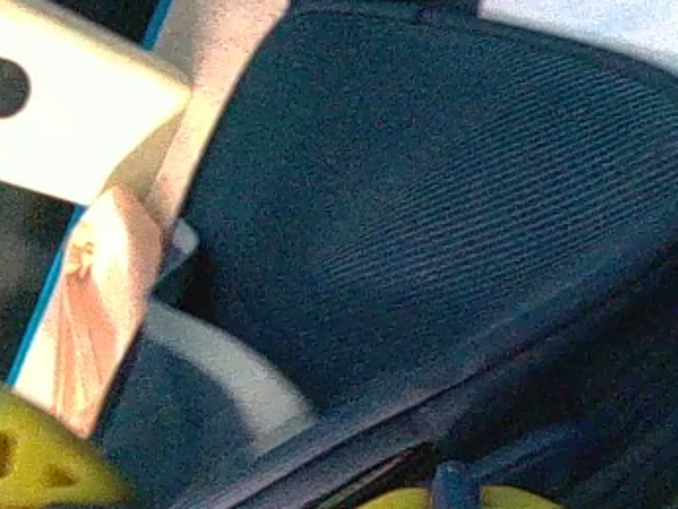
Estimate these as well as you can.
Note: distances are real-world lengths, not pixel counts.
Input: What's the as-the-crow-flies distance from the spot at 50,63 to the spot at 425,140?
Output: 43.0 cm
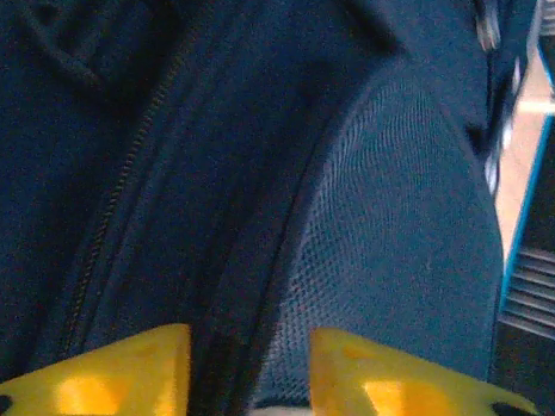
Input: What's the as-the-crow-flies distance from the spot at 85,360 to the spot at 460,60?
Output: 22.6 cm
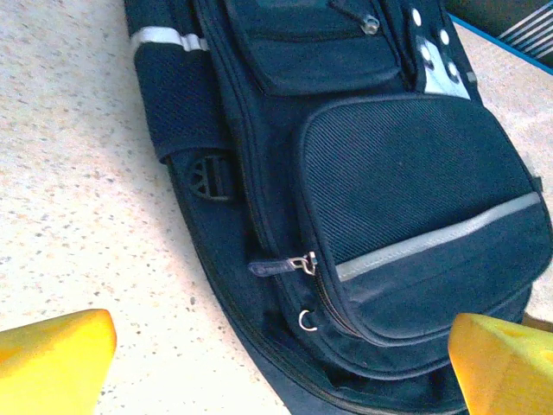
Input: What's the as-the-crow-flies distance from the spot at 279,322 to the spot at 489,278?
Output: 15.8 cm
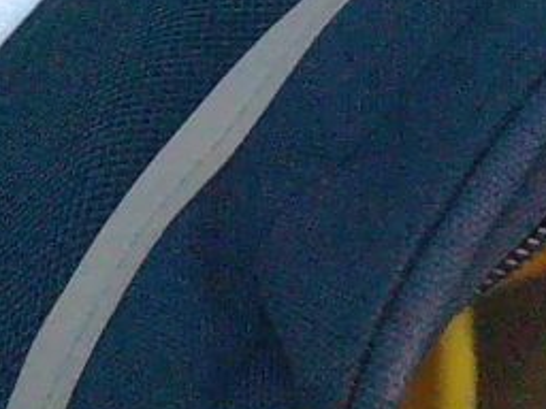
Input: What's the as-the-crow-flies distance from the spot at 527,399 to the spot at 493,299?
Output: 1.2 cm
